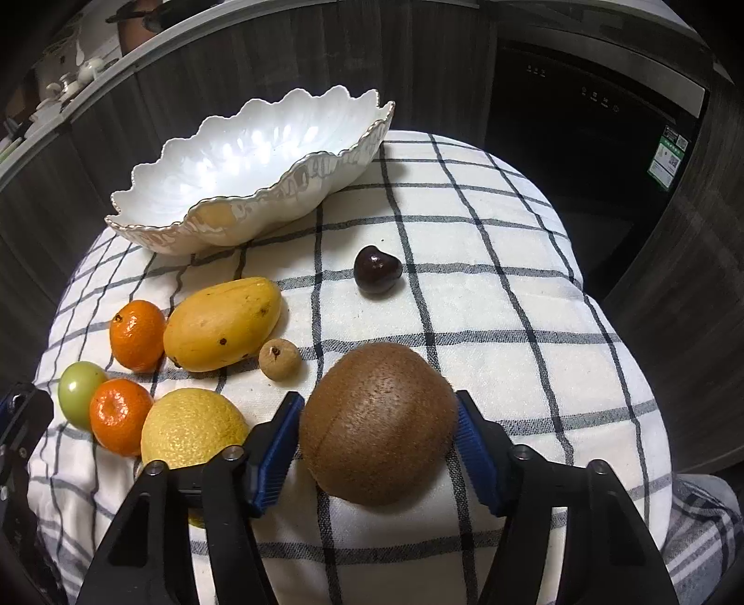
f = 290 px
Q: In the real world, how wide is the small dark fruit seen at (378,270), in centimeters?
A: 2.7cm
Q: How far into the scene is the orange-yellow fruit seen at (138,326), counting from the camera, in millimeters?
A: 132mm
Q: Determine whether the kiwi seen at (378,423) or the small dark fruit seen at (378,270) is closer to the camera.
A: the kiwi
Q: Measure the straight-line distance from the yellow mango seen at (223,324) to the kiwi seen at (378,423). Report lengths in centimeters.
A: 9.6cm
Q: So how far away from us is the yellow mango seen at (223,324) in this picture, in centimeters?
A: 13.1cm
